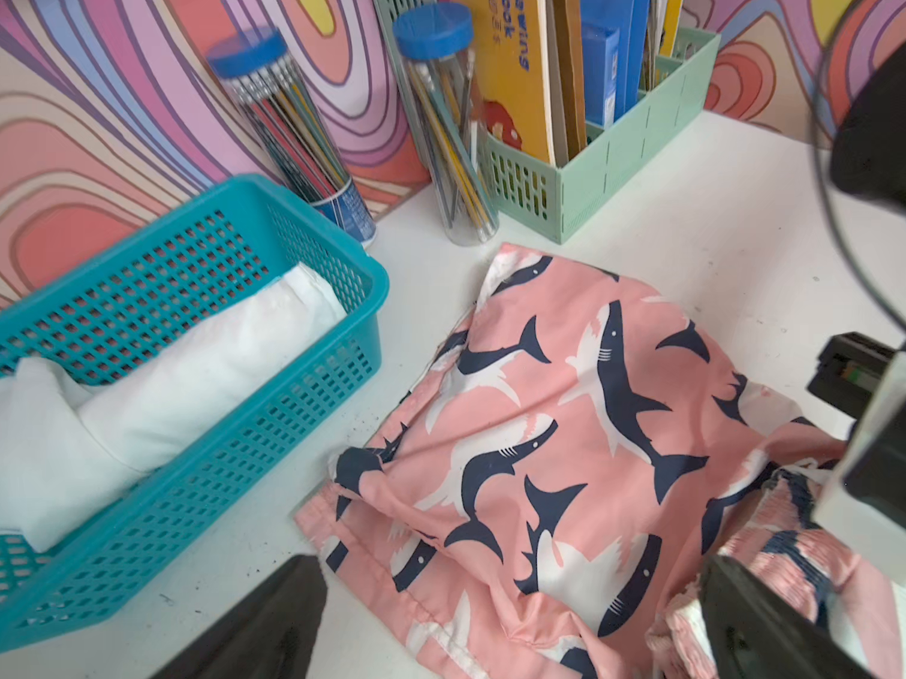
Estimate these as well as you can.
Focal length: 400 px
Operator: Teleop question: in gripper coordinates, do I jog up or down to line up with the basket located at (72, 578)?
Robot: down
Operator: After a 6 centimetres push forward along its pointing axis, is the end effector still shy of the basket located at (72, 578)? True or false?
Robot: true
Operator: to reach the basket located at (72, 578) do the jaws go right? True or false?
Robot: false
